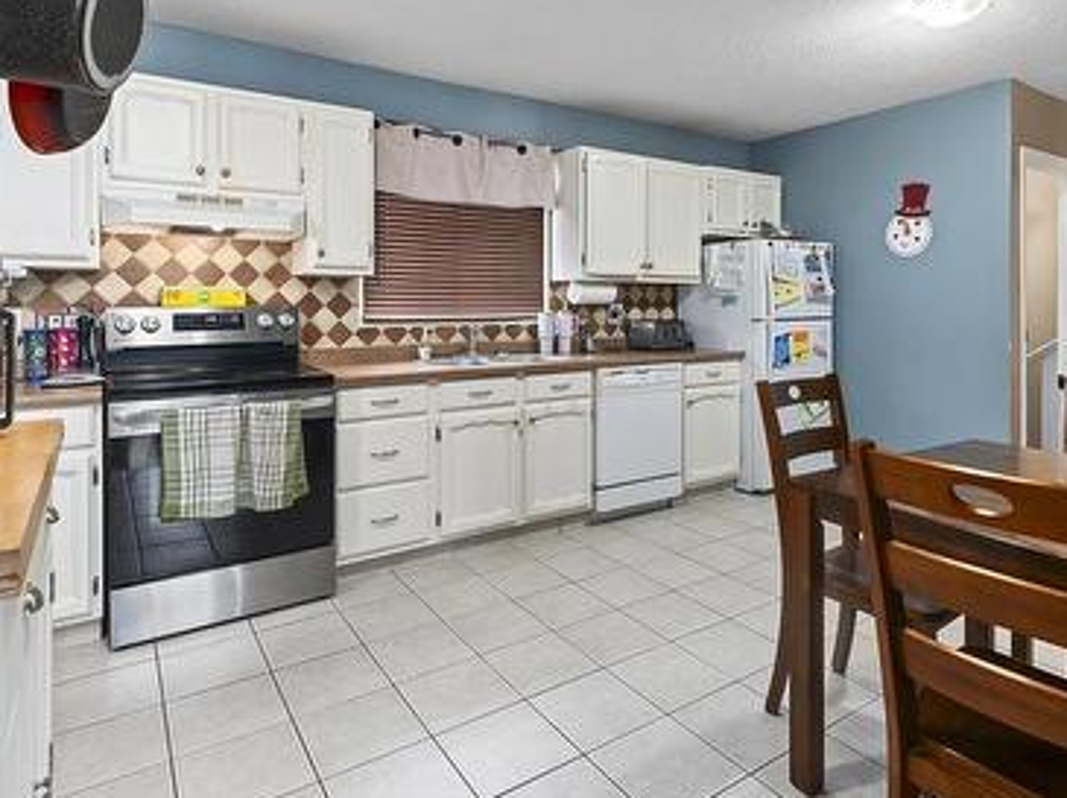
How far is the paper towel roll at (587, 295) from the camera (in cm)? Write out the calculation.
Opposite edges: (564, 293), (617, 293)
Actual span: about 32.7 cm
Span in pixels = 617 - 564 = 53 px
Focal length: about 690 px
Distance from the camera = focal length * actual span / span in pixels = 690 * 32.7 / 53 = 425.7 cm
